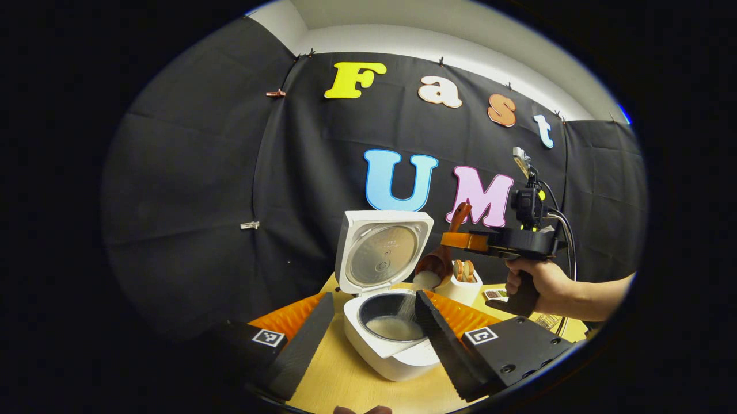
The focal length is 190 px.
Question: What's the distance to pixel (x=273, y=226) from the camera position? Reply in plain English.
Answer: About 0.784 meters from the camera.

Question: quick q: pixel (x=289, y=120) farther from cam than pixel (x=378, y=287)? Write 1 for yes and 0 for no.
Answer: 1

Question: Depth estimate for pixel (x=225, y=272), please. Reply in plain English.
Answer: 0.563 meters, roughly.

Question: Can you see whether pixel (x=299, y=165) or pixel (x=384, y=234) is farther from the camera? Reply in plain English.
Answer: Pixel (x=299, y=165) is the more distant one.

Question: For this image, determine the depth of pixel (x=255, y=168). Reply in plain English.
Answer: Roughly 0.714 meters from the viewpoint.

Question: How far from pixel (x=255, y=168) is pixel (x=384, y=234)? Reply in plain English.
Answer: Around 0.701 meters.

Question: Any idea how far pixel (x=289, y=120) is from pixel (x=273, y=226)? Reply in plain English.
Answer: That's roughly 0.585 meters.

